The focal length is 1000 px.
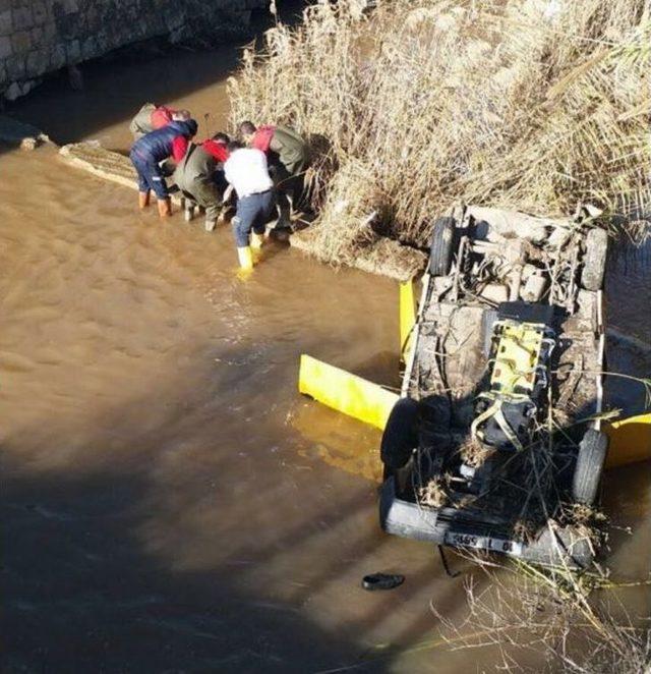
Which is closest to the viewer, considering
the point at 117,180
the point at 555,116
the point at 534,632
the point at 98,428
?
the point at 534,632

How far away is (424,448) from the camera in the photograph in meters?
7.23

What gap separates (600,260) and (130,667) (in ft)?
16.3

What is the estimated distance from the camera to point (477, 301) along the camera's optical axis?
328 inches

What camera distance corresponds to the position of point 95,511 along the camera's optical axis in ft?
23.0

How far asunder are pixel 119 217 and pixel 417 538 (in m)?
6.38

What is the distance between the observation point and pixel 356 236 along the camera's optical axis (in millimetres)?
10688

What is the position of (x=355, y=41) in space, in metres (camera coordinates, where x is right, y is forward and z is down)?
(0.35, 11.68, -3.45)

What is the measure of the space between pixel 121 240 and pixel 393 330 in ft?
11.3

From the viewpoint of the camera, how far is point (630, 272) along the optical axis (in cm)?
1103

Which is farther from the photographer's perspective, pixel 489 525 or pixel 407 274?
pixel 407 274

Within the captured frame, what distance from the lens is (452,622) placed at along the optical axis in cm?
636

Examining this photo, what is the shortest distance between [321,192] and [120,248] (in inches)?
94.9

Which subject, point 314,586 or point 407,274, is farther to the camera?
point 407,274

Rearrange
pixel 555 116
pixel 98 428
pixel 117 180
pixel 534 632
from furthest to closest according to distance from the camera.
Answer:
pixel 117 180 > pixel 555 116 > pixel 98 428 > pixel 534 632

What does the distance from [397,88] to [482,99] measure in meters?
1.00

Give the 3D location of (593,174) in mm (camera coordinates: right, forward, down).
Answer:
(2792, 10414, -1690)

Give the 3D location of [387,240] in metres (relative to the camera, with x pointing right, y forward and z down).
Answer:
(0.67, 10.84, -1.04)

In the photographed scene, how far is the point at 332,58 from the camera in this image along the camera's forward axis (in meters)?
11.4

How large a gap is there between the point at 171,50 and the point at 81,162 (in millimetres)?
6550

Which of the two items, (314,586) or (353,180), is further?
(353,180)

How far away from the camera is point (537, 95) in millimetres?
10539

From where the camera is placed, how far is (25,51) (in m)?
15.0
